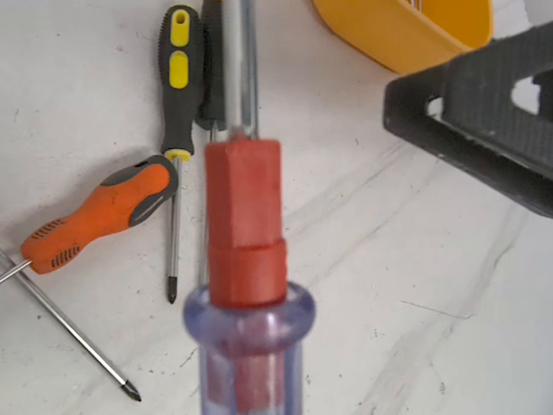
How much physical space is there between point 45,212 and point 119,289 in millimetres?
50

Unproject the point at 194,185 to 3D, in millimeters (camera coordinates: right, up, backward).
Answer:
(-48, 11, -291)

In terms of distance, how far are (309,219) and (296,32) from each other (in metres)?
0.131

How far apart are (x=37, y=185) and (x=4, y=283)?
4.5 cm

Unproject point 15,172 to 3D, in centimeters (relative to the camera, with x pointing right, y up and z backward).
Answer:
(-12.1, 1.5, -22.8)

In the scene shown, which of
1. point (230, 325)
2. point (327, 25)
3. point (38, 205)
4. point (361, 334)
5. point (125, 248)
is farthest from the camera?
point (327, 25)

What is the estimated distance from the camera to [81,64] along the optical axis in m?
0.261

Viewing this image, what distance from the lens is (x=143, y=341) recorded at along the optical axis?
0.251 meters

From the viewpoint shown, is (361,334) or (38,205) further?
(361,334)

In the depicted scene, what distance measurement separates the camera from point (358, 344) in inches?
13.82

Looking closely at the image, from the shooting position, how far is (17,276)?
21.5cm

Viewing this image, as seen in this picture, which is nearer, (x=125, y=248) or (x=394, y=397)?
(x=125, y=248)

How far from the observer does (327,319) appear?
0.337 meters

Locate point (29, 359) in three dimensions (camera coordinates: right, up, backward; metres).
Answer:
(-0.109, -0.062, -0.215)

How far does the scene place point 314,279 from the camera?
1.107 feet

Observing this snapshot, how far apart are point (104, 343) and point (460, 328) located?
0.307 metres

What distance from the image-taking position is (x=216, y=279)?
6.4 centimetres

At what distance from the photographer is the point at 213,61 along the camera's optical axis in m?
0.293

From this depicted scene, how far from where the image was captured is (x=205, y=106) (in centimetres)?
29.1

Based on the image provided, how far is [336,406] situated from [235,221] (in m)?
0.291

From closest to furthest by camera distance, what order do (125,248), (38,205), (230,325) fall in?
(230,325) < (38,205) < (125,248)

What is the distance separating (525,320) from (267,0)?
368 mm
